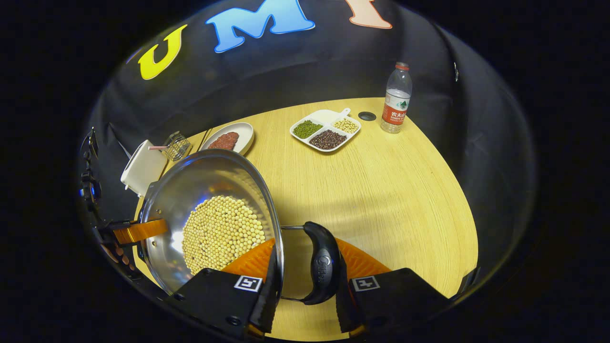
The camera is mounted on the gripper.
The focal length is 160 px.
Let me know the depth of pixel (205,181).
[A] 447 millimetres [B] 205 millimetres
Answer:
[B]
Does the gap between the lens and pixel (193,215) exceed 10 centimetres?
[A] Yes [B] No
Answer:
[A]
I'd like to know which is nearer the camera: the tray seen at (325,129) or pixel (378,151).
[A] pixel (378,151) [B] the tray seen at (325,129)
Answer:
[A]
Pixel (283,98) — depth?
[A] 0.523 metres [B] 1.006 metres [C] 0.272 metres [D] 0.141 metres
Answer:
[A]
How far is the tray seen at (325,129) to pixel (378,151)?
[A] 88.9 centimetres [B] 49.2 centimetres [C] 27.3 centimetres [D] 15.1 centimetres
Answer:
[D]
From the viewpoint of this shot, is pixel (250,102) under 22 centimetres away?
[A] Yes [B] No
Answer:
[B]
